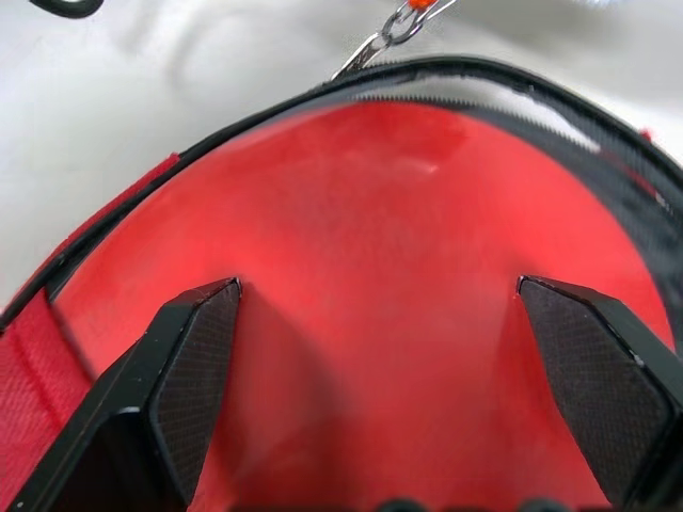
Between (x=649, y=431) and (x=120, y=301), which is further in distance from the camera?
(x=120, y=301)

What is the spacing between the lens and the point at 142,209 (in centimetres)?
10.8

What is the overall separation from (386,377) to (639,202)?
0.094 meters

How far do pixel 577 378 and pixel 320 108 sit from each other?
0.309 ft

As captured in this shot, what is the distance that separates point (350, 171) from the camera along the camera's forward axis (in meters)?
0.113

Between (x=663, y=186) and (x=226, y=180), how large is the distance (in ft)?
0.422

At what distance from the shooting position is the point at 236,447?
91 millimetres

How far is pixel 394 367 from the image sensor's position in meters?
0.096

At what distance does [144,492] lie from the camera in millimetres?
63

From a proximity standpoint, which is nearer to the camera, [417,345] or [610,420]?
[610,420]

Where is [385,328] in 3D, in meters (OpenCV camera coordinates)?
(0.012, 0.017, 0.099)

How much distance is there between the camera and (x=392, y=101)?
0.408 feet

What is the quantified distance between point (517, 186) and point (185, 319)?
9.2cm

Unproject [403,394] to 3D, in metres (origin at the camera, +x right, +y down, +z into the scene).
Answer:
(0.015, 0.031, 0.094)

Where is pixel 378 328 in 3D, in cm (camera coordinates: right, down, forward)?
(1.0, 1.7, 9.9)

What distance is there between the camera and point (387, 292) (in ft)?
0.335

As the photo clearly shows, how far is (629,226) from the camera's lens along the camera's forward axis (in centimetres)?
11.8

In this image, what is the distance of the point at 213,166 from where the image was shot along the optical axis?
0.113m

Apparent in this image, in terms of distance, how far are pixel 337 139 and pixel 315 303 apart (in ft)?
0.154

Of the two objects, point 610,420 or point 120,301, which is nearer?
point 610,420

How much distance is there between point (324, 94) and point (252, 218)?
0.176 ft
